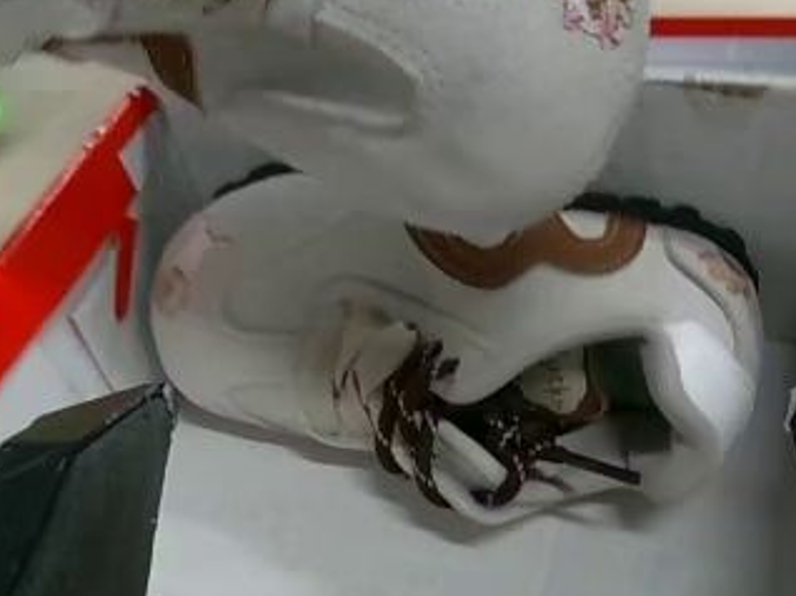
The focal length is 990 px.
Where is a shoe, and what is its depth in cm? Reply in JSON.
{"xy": [571, 359], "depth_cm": 22.0}
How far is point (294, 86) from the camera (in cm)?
15.7
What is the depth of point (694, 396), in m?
0.202
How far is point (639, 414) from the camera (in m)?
0.221
